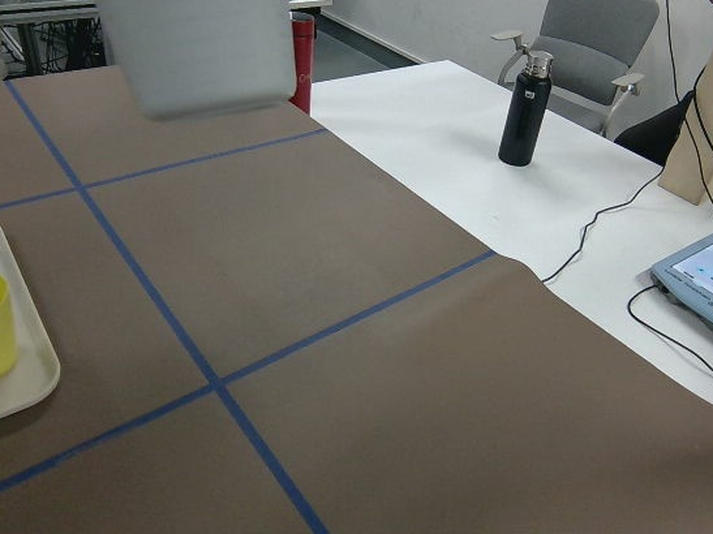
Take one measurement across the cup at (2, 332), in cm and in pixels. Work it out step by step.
Physical size ≈ 8.8 cm
Opposite edges: (2, 278), (2, 374)
Size in pixels = 374 - 278 = 96 px
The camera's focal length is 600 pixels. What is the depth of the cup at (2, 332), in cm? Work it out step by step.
Depth = focal length * physical size / size in pixels = 600 * 8.8 / 96 = 55.0 cm
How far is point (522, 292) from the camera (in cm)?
74.9
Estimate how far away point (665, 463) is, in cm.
56.7
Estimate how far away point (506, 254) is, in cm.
99.2
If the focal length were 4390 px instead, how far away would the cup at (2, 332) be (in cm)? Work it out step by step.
Depth = focal length * physical size / size in pixels = 4390 * 8.8 / 96 = 402.4 cm
